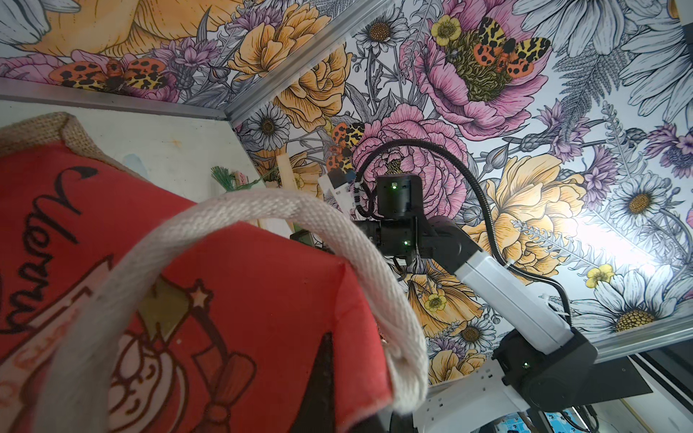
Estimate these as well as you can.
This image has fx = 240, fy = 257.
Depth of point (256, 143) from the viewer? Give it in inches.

28.0

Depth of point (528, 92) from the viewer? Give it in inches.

22.5

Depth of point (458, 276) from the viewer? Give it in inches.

14.9

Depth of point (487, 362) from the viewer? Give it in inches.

16.6

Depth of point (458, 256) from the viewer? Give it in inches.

14.4

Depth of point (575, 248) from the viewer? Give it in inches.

25.3

